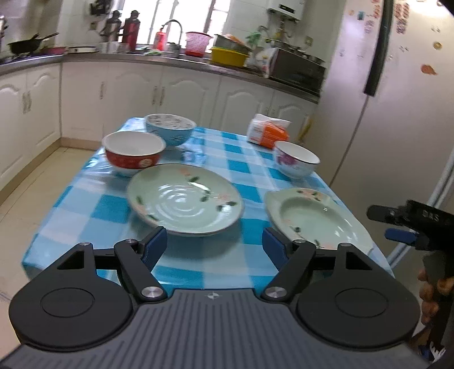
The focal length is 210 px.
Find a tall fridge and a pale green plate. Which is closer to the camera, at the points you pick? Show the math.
Tall fridge: pixel (380, 135), depth ~ 59.9 cm
Pale green plate: pixel (189, 200), depth ~ 30.8 cm
Comparison: 30.8 < 59.9
Closer: pale green plate
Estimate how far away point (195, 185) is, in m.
0.342
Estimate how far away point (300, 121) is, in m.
1.441
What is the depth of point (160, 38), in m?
1.408
